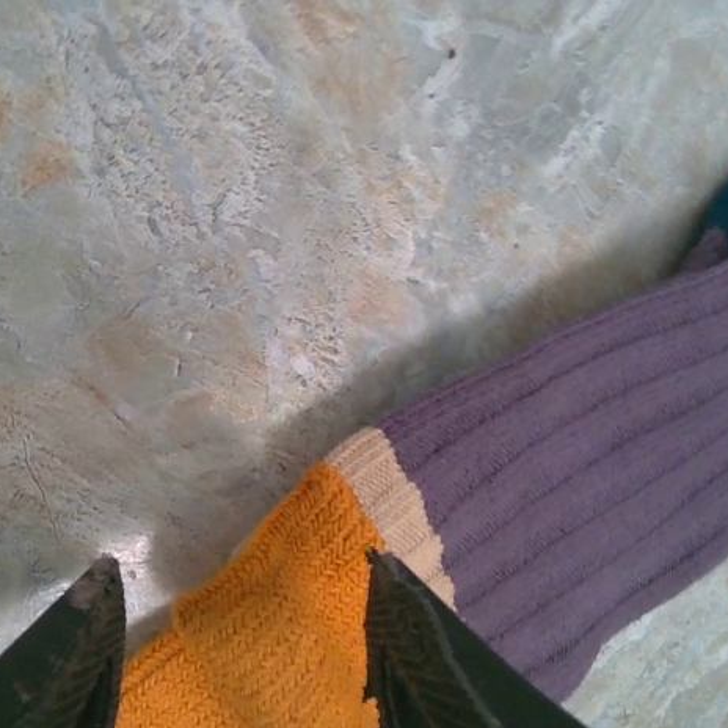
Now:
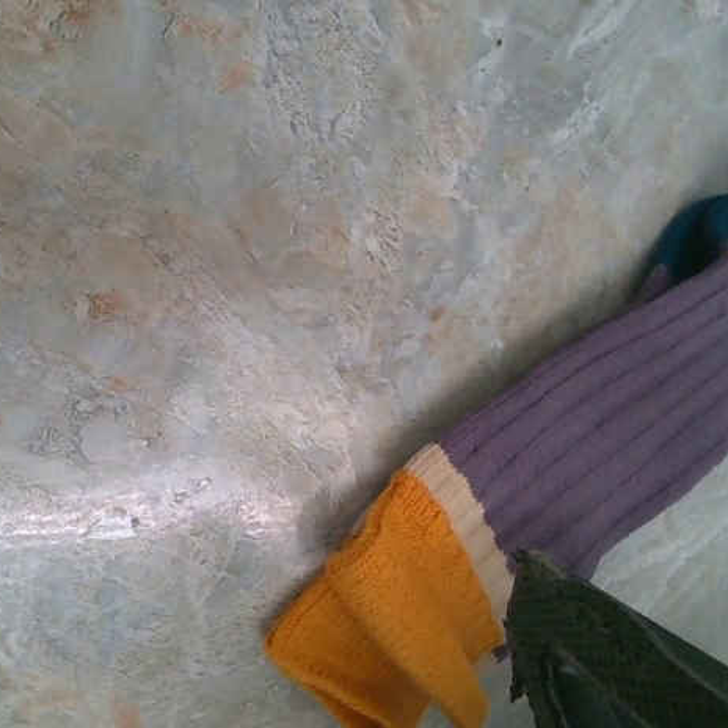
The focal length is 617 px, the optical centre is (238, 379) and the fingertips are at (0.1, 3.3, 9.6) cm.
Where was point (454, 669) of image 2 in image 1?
out of view
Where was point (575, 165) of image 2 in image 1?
[578, 203]
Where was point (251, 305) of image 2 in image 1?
[131, 483]
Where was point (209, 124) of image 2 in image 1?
[16, 246]
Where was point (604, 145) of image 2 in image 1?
[616, 169]
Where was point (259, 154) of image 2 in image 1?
[105, 274]
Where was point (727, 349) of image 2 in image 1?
out of view
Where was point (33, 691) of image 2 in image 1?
out of view
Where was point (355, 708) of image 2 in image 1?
out of view
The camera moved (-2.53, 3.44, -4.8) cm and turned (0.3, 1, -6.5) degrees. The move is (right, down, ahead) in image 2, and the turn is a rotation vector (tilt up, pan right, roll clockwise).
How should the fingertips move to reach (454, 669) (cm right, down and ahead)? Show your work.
Same point in image 1: out of view, so can't triangulate
Depth by eye ≈ 18.8 cm
Right of the camera = (x − centre x) × depth / focal length = (454 − 238) × 18.8 / 617 = 6.6 cm
Down from the camera = (y − centre y) × depth / focal length = (669 − 379) × 18.8 / 617 = 8.8 cm
Offset = (right, down, depth) − fingertips = (6.6, 8.8, 18.8) − (0.1, 3.3, 9.6) = (6.5, 5.5, 9.2) cm
Would closing now pinch that exact spot? no
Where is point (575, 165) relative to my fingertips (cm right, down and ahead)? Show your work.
Same point in image 1: (578, 203)
Lens distortion: small
With the camera's turn undone = (578, 203) rotated by (-0.3, -1, 6.5) degrees = (581, 247)
Parallax in y = 247 − 165 = 82 px
Pixels from centre = 247 − 379 = -132 px
Depth = (focal length × move down − pixels from centre × move ahead) / parallax = (617 × 3.44 − (-132) × (-4.8)) / 82 = (2122.48 − 633.6) / 82 = 1488.88 / 82 = 18.2 cm
Right of the camera ≈ 10.1 cm
Down from the camera ≈ -6.4 cm
Offset = (right, down, depth) − fingertips = (10.1, -6.4, 18.2) − (0.1, 3.3, 9.6) = (10.0, -9.7, 8.6) cm
Would closing now pinch that exact spot? no
